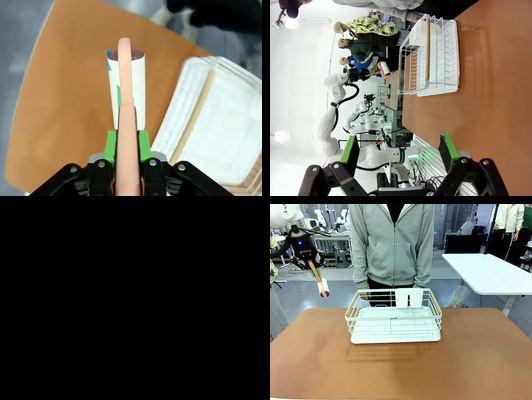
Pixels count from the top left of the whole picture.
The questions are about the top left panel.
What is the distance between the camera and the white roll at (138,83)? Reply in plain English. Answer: It's 170 millimetres away.
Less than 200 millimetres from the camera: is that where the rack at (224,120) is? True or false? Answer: False.
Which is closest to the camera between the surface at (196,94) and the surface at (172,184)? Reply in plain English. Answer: The surface at (172,184) is closer to the camera.
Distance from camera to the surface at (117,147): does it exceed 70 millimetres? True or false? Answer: True.
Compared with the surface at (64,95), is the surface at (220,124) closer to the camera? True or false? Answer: False.
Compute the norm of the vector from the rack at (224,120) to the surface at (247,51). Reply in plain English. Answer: Roughly 1197 millimetres in a straight line.
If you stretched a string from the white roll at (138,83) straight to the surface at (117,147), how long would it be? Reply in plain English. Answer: Close to 71 millimetres.
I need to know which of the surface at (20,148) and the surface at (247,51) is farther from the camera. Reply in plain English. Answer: My answer is the surface at (247,51).
